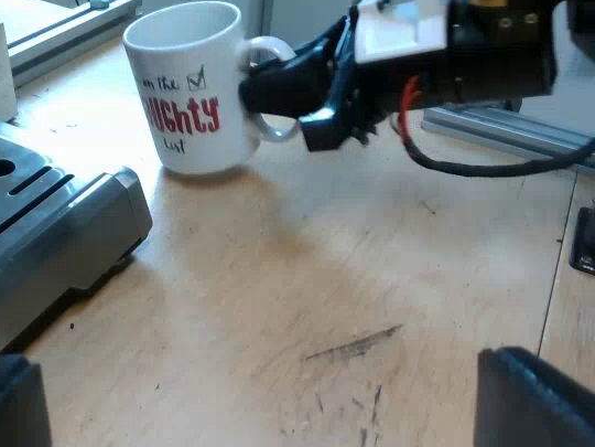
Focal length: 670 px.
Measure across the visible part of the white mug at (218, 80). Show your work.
Actual size ≈ 11.8 cm
Opposite edges: (195, 2), (243, 161)
Size in pixels = √((243 − 195)² + (161 − 2)²) = 166 px
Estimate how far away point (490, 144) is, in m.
0.574
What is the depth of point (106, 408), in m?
0.334
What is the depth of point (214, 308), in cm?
39.5
